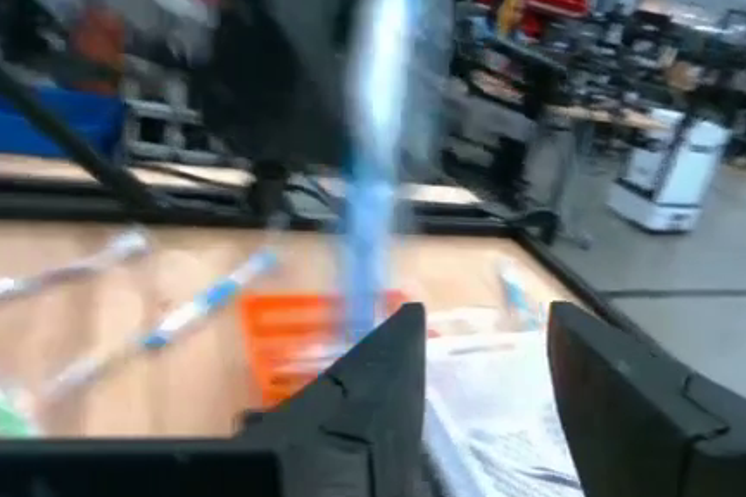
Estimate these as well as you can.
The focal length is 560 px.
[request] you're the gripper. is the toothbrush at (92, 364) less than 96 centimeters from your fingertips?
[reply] Yes
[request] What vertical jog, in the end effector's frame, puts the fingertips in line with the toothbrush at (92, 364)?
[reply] Down 18.5 centimeters
